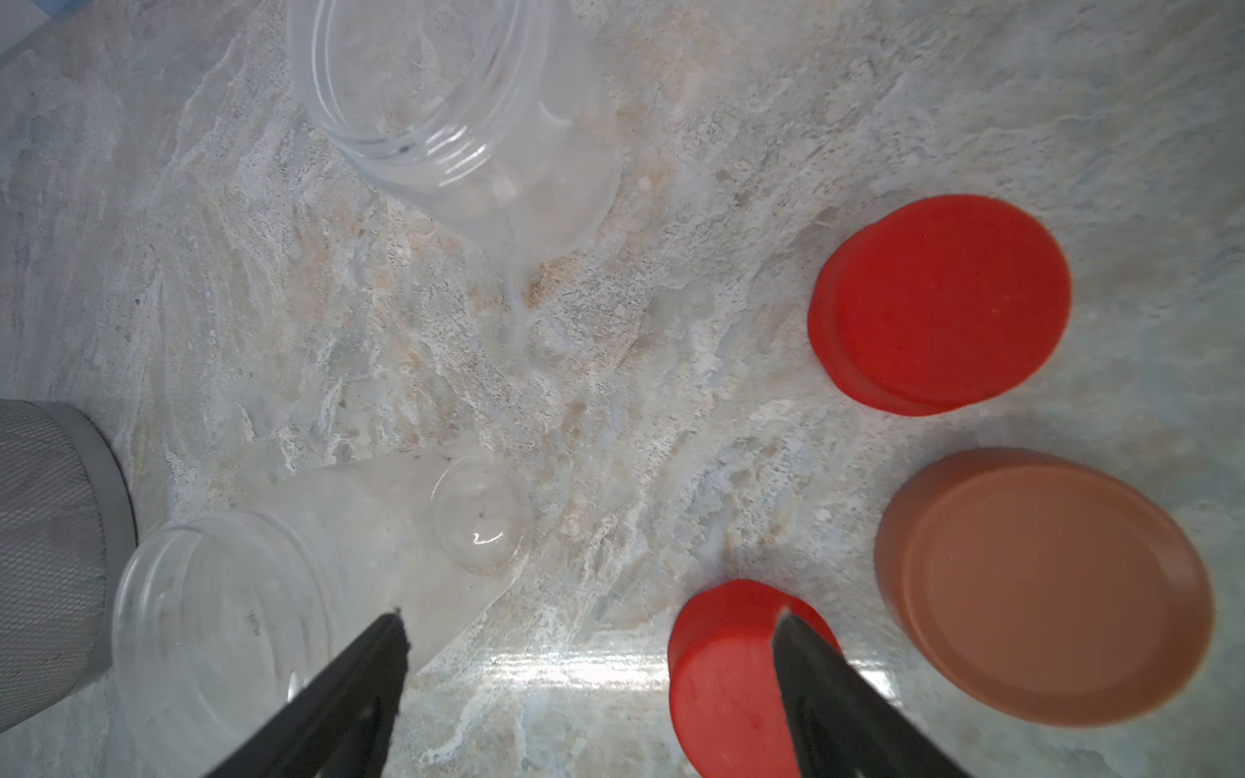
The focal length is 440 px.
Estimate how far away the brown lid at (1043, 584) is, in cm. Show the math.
Actual span ≈ 7.9 cm
Edge pixels: (998, 708), (1086, 468)
Span in the image = sqrt((1086 - 998)^2 + (708 - 468)^2) = 256 px
Distance from the camera = focal length * actual span / span in the image = 440 * 7.9 / 256 = 13.6 cm
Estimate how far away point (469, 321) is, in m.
0.231
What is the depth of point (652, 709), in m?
0.201
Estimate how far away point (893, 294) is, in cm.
14.6
